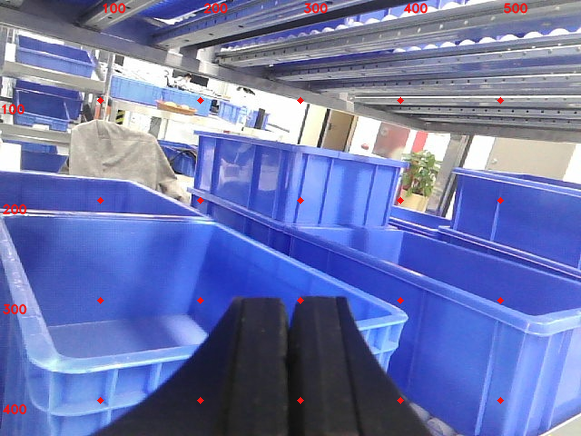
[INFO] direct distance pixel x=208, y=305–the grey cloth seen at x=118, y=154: 151.5 cm
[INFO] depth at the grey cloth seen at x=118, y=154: 201.9 cm
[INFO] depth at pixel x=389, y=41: 71.4 cm
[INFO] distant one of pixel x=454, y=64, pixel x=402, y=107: pixel x=402, y=107
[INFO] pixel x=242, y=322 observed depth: 10.1 cm
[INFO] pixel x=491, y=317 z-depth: 49.9 cm
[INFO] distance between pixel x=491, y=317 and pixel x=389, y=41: 44.3 cm
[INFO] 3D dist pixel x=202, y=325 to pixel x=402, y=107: 92.8 cm
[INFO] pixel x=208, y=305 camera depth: 68.6 cm
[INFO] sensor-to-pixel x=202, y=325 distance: 68.4 cm
